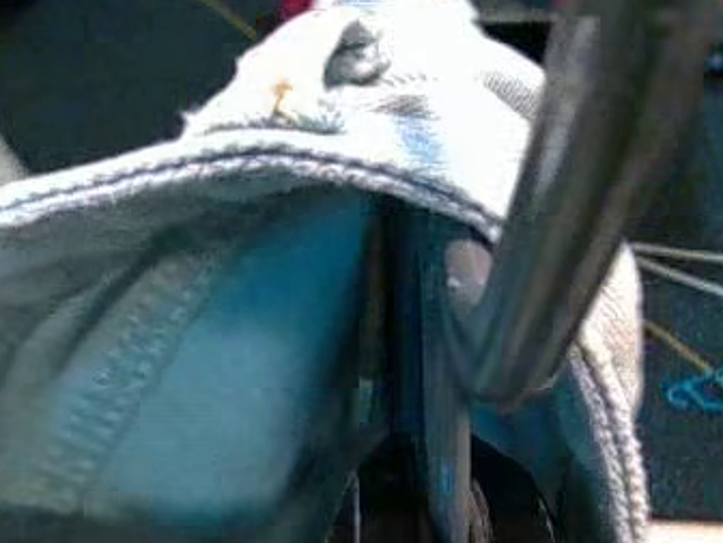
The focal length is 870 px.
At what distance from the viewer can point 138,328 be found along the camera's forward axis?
0.127m

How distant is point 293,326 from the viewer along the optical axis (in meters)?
0.124

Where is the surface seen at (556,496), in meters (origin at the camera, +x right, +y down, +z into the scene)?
(0.021, 0.024, 0.092)

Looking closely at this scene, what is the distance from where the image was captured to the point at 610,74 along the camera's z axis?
2.32 inches

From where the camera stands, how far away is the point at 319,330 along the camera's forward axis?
124 mm

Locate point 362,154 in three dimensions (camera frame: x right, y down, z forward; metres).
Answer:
(0.000, -0.010, 0.076)

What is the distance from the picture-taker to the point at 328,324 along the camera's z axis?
123mm

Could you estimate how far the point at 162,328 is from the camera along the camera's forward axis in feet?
0.415

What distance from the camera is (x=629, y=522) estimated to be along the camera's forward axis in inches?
3.41

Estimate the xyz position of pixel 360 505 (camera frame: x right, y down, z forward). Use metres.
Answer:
(0.000, 0.022, 0.080)

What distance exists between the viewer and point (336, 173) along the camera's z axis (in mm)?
76

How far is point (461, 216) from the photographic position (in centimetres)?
7.3
